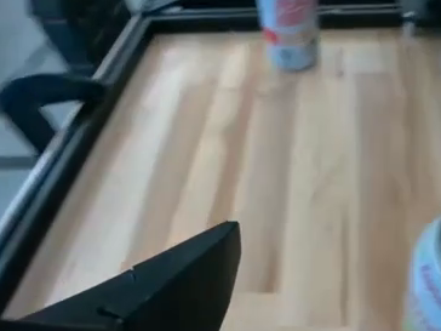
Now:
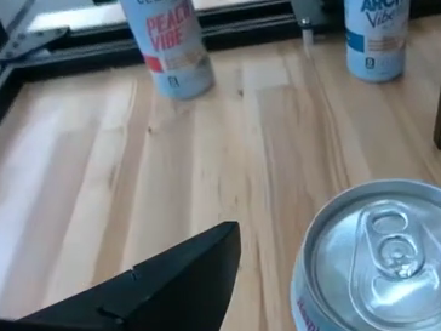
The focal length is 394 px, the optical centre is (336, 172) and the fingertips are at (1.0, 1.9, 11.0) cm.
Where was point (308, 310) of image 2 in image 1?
[432, 275]
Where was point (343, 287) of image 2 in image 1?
out of view
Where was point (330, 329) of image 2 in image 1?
out of view
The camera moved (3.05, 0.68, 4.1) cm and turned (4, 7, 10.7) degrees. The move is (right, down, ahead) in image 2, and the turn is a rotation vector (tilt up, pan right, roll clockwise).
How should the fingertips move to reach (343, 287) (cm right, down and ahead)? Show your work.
In image 1: out of view, so can't triangulate
Depth ≈ 10.7 cm
Right of the camera = (x − centre x) × depth / focal length = (343 − 336) × 10.7 / 394 = 0.2 cm
Down from the camera = (y − centre y) × depth / focal length = (287 − 172) × 10.7 / 394 = 3.1 cm
From the fingertips = (right, down, depth) − fingertips = (0.2, 3.1, 10.7) − (1.0, 1.9, 11.0) = (-0.8, 1.2, -0.3) cm
Would closing now pinch that exact spot? maybe
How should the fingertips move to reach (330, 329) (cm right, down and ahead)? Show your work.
In image 1: out of view, so can't triangulate
Depth ≈ 10.4 cm
Right of the camera = (x − centre x) × depth / focal length = (330 − 336) × 10.4 / 394 = -0.2 cm
Down from the camera = (y − centre y) × depth / focal length = (329 − 172) × 10.4 / 394 = 4.1 cm
From the fingertips = (right, down, depth) − fingertips = (-0.2, 4.1, 10.4) − (1.0, 1.9, 11.0) = (-1.2, 2.2, -0.6) cm
Would closing now pinch that exact spot? no
